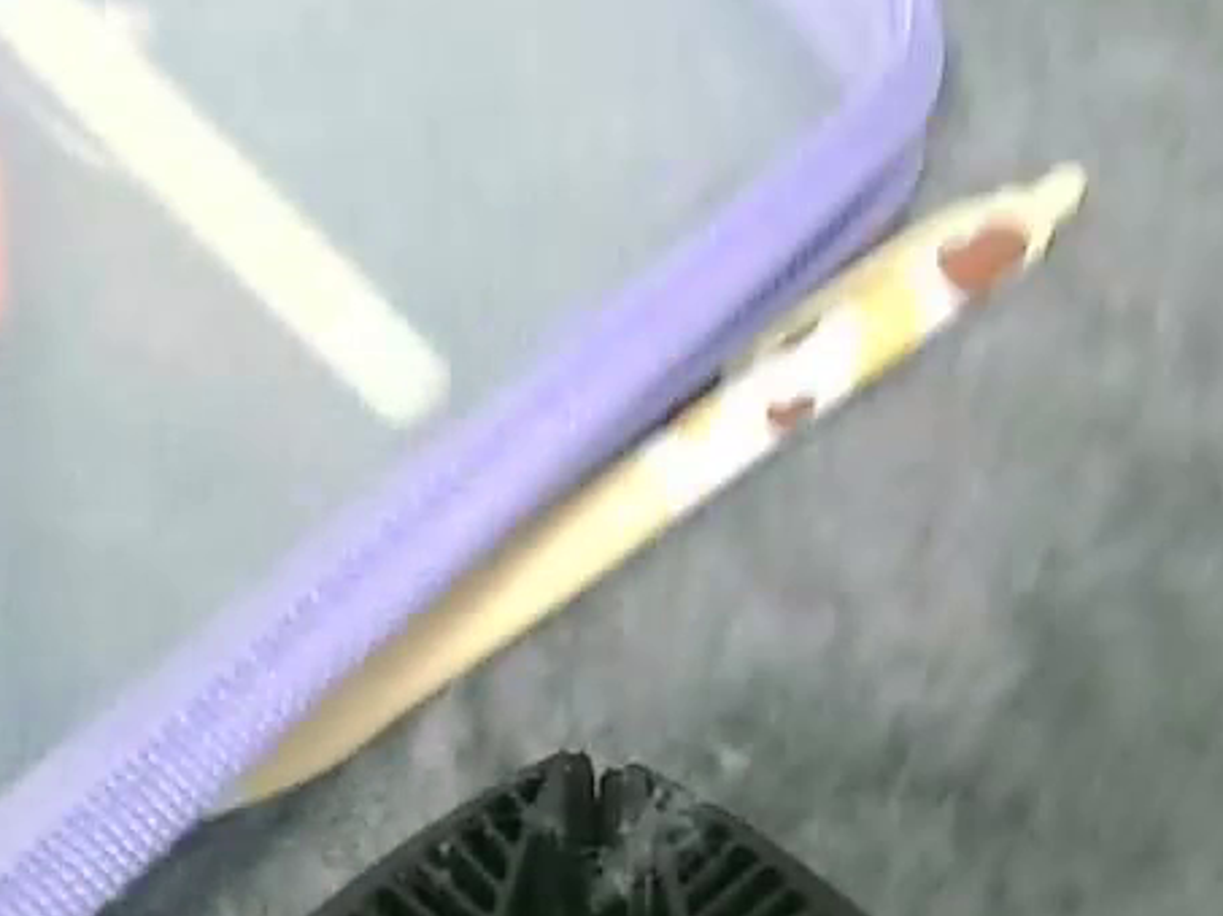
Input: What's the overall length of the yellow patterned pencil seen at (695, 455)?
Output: 5.9 inches
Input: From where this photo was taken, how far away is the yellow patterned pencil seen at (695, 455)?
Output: 6.4 inches
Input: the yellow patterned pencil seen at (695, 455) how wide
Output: 0.4 inches
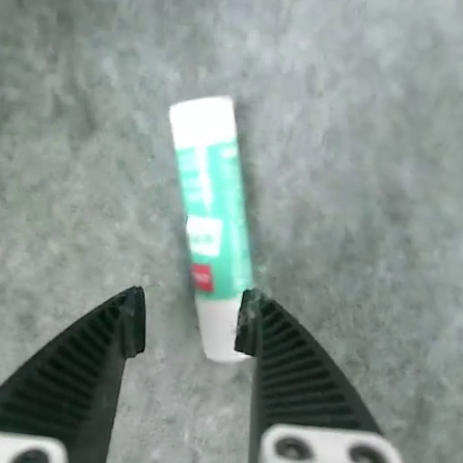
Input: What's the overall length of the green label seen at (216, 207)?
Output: 1.9 inches
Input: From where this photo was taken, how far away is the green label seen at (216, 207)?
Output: 5.3 inches
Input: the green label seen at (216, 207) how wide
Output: 0.8 inches
